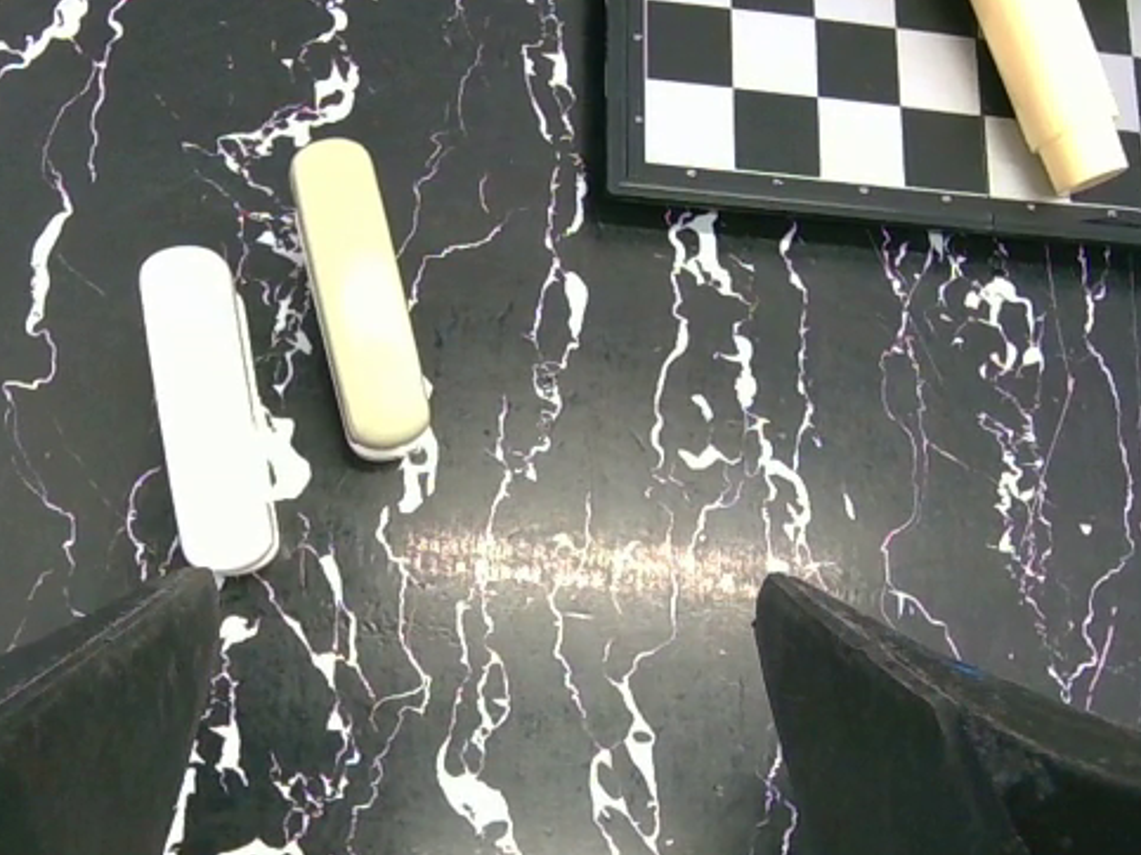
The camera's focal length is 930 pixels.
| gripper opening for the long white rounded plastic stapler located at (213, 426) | 3.2 centimeters. |
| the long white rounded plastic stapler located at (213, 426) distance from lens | 29.1 centimeters. |
